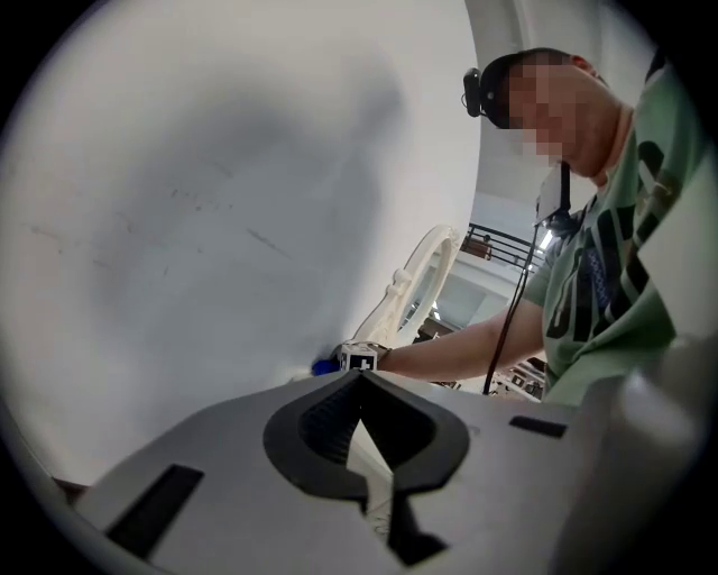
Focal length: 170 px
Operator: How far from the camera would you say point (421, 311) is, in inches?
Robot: about 40.7 in
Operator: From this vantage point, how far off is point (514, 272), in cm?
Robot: about 236.5 cm
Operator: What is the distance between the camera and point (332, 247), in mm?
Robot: about 353 mm
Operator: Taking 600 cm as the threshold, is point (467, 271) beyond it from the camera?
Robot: nope
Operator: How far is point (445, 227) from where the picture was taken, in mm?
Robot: about 709 mm
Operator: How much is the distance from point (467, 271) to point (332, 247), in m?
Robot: about 3.304 m
